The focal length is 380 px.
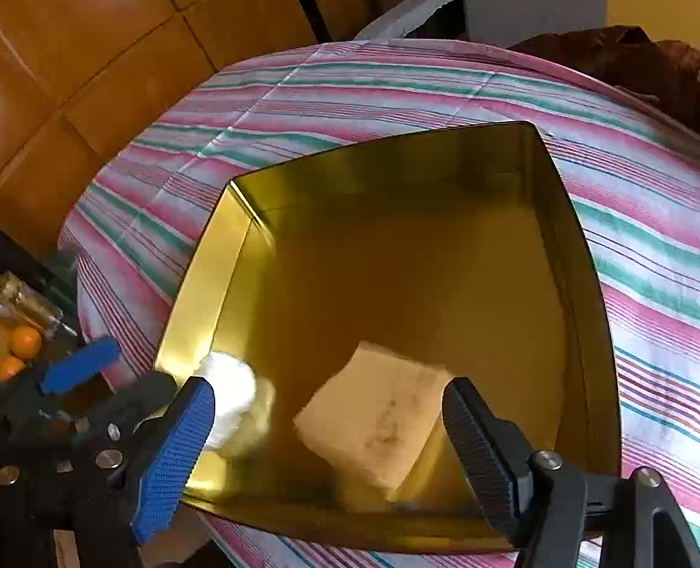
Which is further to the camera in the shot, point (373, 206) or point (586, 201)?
point (373, 206)

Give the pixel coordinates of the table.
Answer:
(677, 279)

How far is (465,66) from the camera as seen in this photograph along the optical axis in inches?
16.39

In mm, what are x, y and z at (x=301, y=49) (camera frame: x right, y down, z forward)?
(-87, -447, 625)

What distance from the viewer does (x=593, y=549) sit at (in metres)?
0.136

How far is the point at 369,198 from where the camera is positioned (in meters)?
0.331

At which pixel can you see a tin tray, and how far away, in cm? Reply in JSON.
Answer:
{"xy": [579, 242], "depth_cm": 18.8}

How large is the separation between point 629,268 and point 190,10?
1029mm

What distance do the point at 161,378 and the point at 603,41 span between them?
0.643 m

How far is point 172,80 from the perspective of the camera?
2.541ft

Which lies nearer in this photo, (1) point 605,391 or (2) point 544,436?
(1) point 605,391

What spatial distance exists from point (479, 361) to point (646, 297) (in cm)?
13.0

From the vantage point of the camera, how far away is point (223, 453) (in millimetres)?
241

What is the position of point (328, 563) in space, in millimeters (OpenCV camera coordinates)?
(-10, 163, 178)

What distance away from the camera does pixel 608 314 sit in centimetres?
20.5

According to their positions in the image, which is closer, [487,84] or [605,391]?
[605,391]

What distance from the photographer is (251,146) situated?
452 mm

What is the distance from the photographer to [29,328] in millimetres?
386

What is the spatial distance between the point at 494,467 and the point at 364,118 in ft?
1.333

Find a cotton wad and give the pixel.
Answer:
[229,391]
